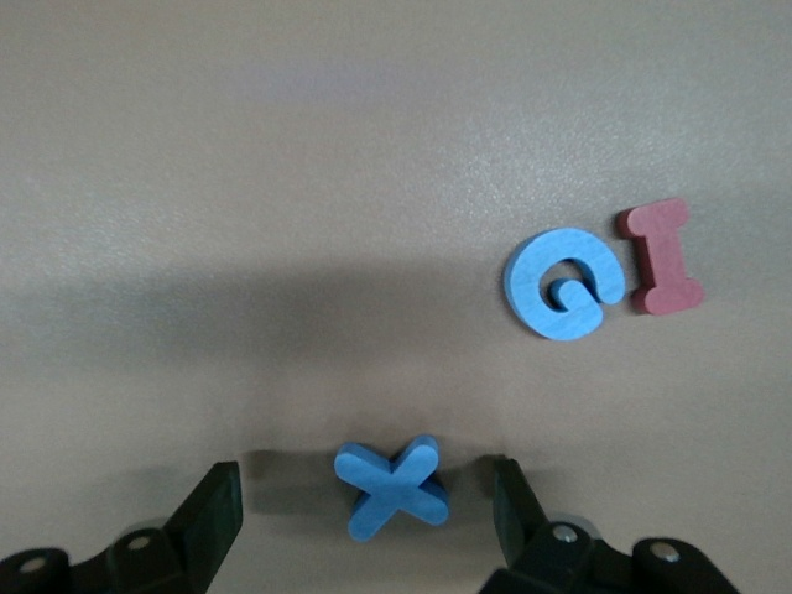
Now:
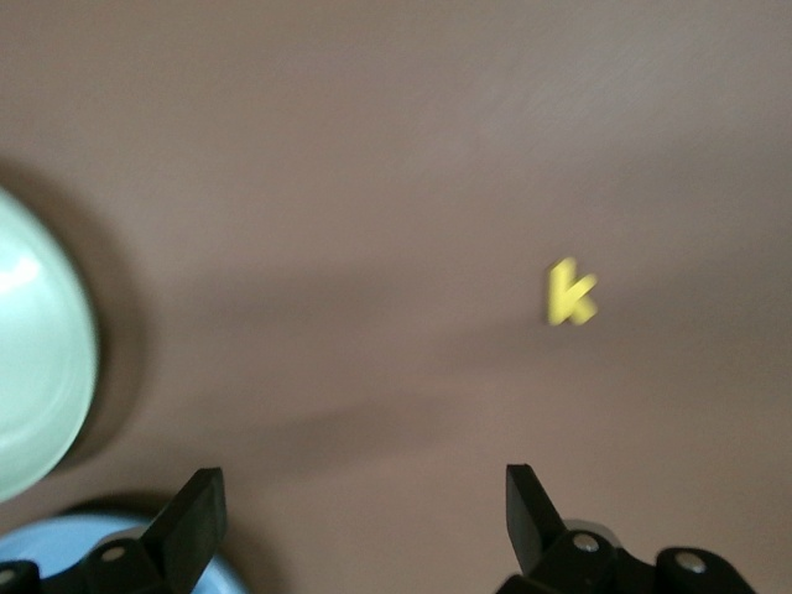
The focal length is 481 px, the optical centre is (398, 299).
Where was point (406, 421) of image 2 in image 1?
out of view
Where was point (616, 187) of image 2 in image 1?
[107, 528]
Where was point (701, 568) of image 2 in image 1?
on the gripper
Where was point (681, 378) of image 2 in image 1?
out of view
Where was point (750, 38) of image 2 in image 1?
[316, 332]
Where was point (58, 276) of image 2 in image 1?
out of view
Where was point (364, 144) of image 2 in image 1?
out of view
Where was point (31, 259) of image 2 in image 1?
out of view
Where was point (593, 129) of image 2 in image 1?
[67, 434]
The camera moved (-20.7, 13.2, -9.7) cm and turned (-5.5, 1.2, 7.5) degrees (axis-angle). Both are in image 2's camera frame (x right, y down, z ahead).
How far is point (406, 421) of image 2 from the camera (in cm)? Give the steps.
Same point in image 1: out of view, so can't triangulate
Estimated depth ~ 28.6 cm
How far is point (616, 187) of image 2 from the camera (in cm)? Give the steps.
Same point in image 1: (107, 528)
Lens distortion: small
Corrected for the turn = (107, 528) rotated by (5.5, -1.2, -7.5) degrees = (135, 511)
Shift in x = 135 - 616 = -481 px
Pixels from centre = 135 - 398 = -263 px
Depth = (focal length * move right - pixels from centre * move ahead) / shift = (481 * (-20.7) - (-263) * (-9.7)) / (-481) = (-9956.7 - 2551.1) / (-481) = -12507.8 / (-481) = 26.0 cm
